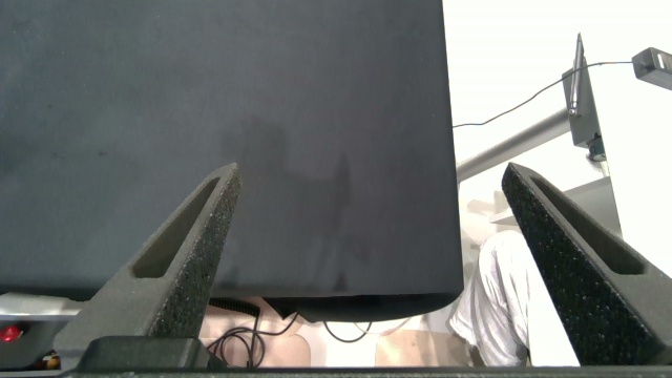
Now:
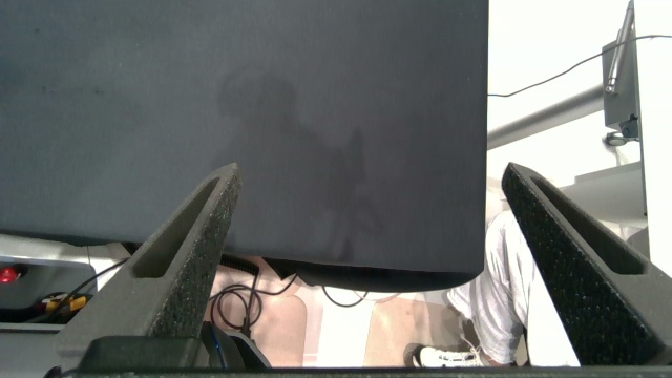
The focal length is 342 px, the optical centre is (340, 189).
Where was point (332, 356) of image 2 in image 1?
out of view
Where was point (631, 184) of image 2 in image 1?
[603, 198]
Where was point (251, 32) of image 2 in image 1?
[234, 91]
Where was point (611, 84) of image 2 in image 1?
[573, 107]
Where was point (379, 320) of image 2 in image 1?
[384, 354]
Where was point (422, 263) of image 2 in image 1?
[405, 286]
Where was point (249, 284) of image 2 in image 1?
[250, 325]
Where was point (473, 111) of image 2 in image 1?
[440, 144]
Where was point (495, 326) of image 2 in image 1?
[499, 350]
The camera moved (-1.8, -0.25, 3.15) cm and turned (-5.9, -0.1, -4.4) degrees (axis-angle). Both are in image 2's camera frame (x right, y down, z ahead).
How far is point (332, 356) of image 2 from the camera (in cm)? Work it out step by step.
Same point in image 1: out of view, so can't triangulate
Depth ~ 104.3 cm
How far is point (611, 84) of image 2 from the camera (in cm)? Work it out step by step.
Same point in image 1: (573, 107)
Lens distortion: small
Corrected for the turn = (573, 107) rotated by (5.9, 0.1, 4.4) degrees = (588, 88)
Shift in x = 588 - 611 = -23 px
Pixels from centre = 588 - 340 = 248 px
Depth = (focal length * move right - pixels from centre * move ahead) / shift = (342 * (-1.8) - 248 * 3.15) / (-23) = (-615.6 - 781.2) / (-23) = -1396.8 / (-23) = 60.7 cm
